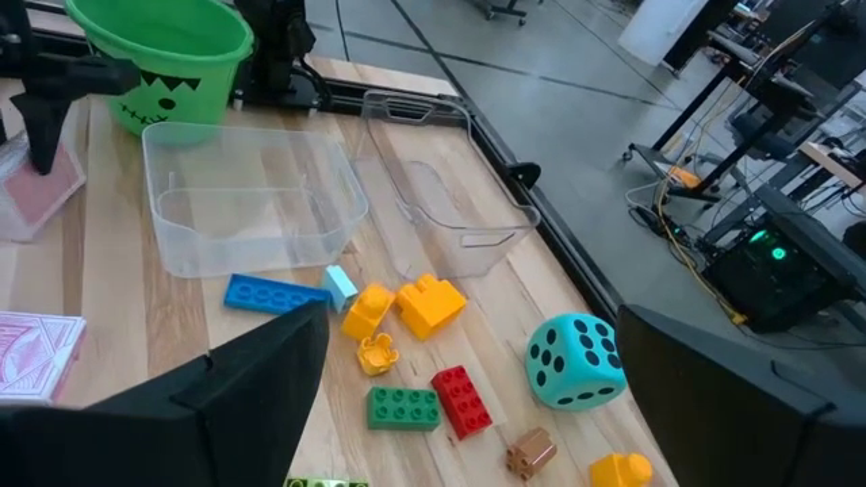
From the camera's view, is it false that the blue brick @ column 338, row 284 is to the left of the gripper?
no
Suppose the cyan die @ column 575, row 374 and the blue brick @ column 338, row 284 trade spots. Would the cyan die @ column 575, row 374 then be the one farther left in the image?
yes
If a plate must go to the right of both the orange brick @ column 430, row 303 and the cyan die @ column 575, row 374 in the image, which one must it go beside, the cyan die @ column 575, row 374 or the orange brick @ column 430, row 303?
the cyan die
